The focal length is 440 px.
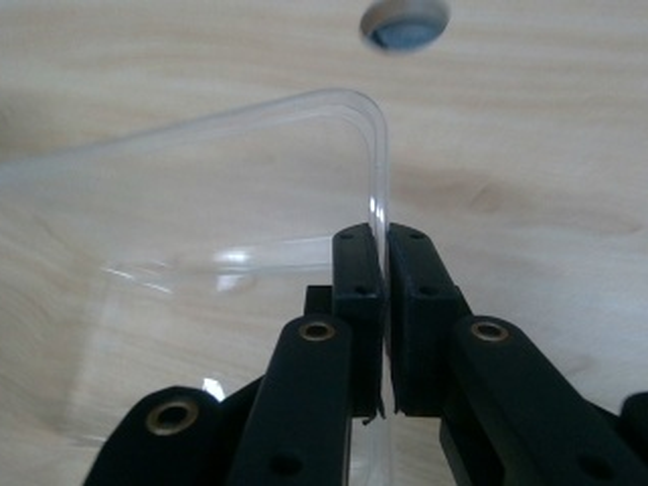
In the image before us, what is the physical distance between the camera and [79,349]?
0.204 m

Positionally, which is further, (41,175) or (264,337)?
(41,175)

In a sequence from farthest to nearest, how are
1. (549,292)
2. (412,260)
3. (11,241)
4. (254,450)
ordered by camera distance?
(11,241) > (549,292) > (412,260) > (254,450)

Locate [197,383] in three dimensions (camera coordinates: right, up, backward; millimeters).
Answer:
(-53, -59, -184)

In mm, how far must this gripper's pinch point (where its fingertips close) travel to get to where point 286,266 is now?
90

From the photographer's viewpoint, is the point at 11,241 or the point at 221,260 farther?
the point at 11,241

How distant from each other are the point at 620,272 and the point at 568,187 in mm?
41

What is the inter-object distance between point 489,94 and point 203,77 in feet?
0.532

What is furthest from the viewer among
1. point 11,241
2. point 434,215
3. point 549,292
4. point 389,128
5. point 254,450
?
point 11,241

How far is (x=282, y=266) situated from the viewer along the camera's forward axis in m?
0.198

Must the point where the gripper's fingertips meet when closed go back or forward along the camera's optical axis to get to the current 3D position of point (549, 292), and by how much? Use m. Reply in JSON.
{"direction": "forward", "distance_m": 0.056}

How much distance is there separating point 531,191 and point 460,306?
0.129 m

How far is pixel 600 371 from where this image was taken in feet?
0.503

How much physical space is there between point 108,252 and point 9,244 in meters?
0.065

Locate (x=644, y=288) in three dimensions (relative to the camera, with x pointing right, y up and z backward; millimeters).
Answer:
(120, -17, -161)

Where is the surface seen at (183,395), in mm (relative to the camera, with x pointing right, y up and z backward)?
(-20, -22, -63)

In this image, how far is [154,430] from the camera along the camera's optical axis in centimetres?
5.7

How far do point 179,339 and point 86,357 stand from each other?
46 millimetres

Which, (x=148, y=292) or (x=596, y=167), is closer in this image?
(x=596, y=167)

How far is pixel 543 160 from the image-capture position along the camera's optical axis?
192 mm

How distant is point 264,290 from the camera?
19.5 centimetres

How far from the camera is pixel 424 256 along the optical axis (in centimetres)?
9.4

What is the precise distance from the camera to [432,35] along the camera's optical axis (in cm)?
23.7

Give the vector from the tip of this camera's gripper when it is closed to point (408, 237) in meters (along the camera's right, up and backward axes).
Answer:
(0.010, 0.010, 0.003)

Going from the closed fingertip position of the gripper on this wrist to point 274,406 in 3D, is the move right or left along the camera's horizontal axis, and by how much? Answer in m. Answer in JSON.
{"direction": "left", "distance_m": 0.018}

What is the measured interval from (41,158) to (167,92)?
85 millimetres

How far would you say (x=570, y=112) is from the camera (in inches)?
7.83
